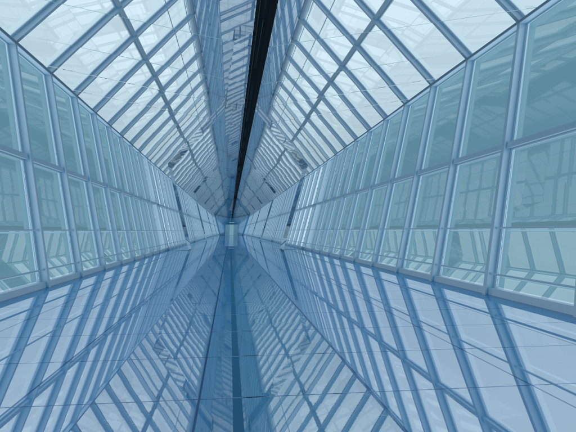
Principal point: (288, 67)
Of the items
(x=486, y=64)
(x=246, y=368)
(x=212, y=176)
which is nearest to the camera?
(x=246, y=368)

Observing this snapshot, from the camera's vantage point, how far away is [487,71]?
41433mm

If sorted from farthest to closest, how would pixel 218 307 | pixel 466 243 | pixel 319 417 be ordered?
pixel 466 243 > pixel 218 307 > pixel 319 417

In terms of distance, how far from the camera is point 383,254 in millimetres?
26461

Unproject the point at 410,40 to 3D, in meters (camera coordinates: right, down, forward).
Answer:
(2.16, -0.48, 8.36)

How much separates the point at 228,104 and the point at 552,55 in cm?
4279

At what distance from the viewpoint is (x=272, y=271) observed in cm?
1119

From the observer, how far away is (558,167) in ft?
129

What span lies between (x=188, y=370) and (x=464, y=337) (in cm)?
247

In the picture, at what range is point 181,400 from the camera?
2.69 meters

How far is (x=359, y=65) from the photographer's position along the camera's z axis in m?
9.24

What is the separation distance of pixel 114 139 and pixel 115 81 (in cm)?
2182

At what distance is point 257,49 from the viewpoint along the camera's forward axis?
771cm

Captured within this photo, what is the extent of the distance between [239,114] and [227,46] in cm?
438

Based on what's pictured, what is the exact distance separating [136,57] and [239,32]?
296 centimetres

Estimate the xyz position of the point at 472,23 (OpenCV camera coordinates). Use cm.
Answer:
(316, -75, 818)

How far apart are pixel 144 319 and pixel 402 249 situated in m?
7.30

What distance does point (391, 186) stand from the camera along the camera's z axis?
1342 centimetres

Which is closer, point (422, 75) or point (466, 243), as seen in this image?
point (422, 75)

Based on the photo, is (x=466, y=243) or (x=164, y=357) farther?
(x=466, y=243)

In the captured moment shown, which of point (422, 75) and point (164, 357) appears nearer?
point (164, 357)

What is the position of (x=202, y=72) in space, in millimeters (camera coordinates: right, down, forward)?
(-1598, 88, 8928)

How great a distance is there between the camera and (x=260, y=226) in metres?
60.8
